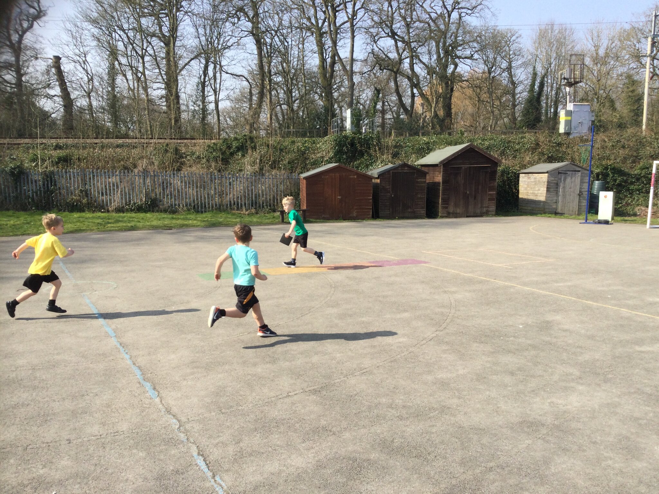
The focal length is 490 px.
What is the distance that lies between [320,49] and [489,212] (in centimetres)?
2036

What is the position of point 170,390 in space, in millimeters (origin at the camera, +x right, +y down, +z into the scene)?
(-1454, 1314, 4449)

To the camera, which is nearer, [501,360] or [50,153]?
[501,360]

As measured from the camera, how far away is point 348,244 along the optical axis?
47.3 feet

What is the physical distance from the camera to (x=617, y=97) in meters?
41.0

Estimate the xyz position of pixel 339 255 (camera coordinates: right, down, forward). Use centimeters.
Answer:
(25, 22, 1221)

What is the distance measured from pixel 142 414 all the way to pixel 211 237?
12.0 m

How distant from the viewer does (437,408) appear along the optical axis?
4.16 m

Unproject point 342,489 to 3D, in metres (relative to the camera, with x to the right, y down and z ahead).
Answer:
(0.08, 1.51, 3.05)

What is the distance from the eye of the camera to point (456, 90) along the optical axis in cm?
4631

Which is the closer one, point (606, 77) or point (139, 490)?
point (139, 490)

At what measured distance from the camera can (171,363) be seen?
5.12 metres

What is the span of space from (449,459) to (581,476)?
85 cm

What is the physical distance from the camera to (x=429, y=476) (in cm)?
320

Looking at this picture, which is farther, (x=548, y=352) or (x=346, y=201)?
(x=346, y=201)

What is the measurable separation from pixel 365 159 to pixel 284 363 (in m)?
25.4

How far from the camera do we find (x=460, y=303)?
7.65 m

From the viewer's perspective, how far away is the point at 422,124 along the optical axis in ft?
136

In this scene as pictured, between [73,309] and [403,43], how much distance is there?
39.7 metres

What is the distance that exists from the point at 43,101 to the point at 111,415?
2.83m

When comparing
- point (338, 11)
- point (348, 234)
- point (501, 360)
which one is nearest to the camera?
point (501, 360)

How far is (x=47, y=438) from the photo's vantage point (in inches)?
141

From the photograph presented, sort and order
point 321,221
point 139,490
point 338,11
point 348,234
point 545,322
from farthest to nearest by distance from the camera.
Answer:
1. point 338,11
2. point 321,221
3. point 348,234
4. point 545,322
5. point 139,490
